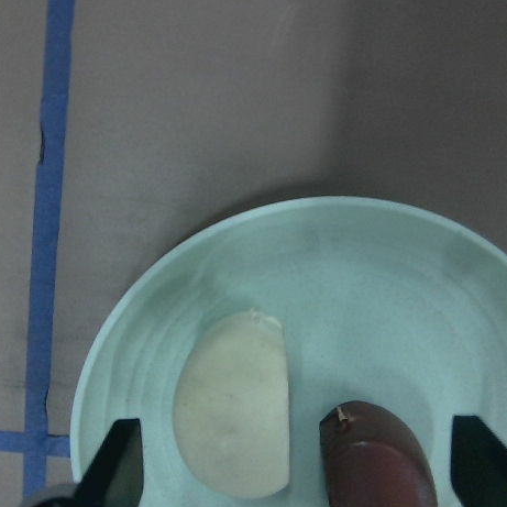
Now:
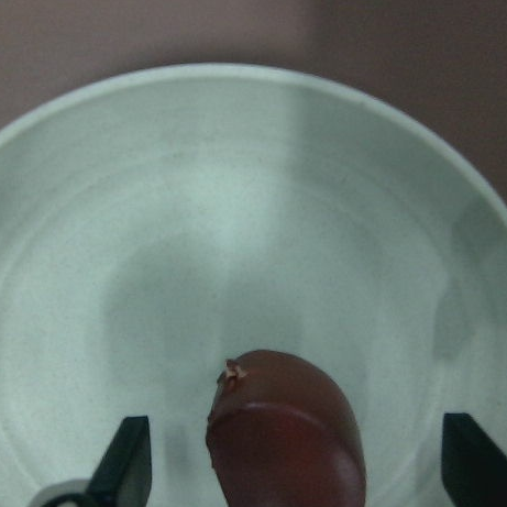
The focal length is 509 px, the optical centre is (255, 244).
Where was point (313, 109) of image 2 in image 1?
[418, 231]
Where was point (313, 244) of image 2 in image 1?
[401, 322]
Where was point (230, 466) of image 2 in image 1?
[340, 487]
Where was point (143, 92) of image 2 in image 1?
[303, 214]
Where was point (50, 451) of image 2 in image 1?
[180, 467]
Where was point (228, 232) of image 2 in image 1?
[338, 309]
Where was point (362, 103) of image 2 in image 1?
[455, 232]
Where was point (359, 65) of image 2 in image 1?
[445, 195]
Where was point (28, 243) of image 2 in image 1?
[192, 307]
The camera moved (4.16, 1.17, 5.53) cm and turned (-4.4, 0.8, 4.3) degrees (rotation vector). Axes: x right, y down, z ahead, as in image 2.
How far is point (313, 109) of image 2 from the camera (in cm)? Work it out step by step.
Match in image 1: (418, 231)
Lens distortion: small
Without the rotation = (418, 231) rotated by (4.4, -0.8, -4.3) degrees = (408, 180)
Parallax in x = 408 − 313 = 95 px
Pixels from centre = 408 − 255 = 153 px
Depth = (focal length × move right − pixels from centre × move ahead) / parallax = (509 × 4.16 − 153 × 5.53) / 95 = (2117.44 − 846.09) / 95 = 1271.35 / 95 = 13.4 cm
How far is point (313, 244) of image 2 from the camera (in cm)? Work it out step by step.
Match in image 1: (401, 322)
Lens distortion: small
Without the rotation = (401, 322) rotated by (4.4, -0.8, -4.3) degrees = (396, 271)
Parallax in x = 396 − 313 = 83 px
Pixels from centre = 396 − 255 = 141 px
Depth = (focal length × move right − pixels from centre × move ahead) / parallax = (509 × 4.16 − 141 × 5.53) / 83 = (2117.44 − 779.73) / 83 = 1337.71 / 83 = 16.1 cm
